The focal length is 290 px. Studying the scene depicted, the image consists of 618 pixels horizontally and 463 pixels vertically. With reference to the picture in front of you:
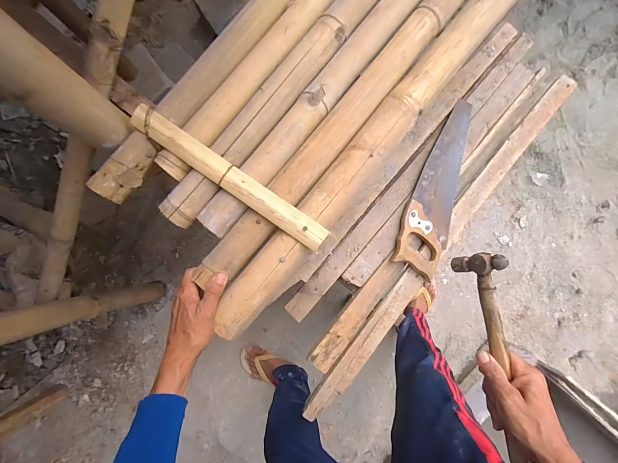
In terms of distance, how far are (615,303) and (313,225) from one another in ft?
5.06

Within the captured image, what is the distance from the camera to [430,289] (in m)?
1.08

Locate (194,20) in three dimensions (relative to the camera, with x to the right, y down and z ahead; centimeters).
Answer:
(-53.3, -98.4, 137.0)

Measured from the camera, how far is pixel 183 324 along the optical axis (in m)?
0.40

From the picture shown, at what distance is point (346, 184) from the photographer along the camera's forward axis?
437 mm

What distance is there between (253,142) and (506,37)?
0.81 metres

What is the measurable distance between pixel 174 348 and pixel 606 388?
68.14 inches

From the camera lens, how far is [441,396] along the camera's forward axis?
651 mm

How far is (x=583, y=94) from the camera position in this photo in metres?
1.25

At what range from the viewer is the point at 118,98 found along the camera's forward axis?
483 millimetres

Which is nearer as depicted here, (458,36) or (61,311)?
(458,36)

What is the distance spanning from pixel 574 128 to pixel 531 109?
0.69 metres

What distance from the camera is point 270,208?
421 mm

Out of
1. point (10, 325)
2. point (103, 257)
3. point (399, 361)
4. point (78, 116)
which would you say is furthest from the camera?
point (103, 257)

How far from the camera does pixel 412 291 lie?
731mm

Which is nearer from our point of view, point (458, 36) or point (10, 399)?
point (458, 36)

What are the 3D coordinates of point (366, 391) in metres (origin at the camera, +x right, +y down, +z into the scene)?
(0.224, 0.624, 1.148)

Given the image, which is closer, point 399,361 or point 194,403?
point 399,361

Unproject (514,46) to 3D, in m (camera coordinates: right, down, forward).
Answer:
(0.559, -0.505, 0.800)

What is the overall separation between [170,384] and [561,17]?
189.2 cm

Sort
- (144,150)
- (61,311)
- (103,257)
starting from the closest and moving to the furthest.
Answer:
(144,150)
(61,311)
(103,257)

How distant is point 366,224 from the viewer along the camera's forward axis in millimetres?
755

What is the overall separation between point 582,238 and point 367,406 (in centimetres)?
112.0
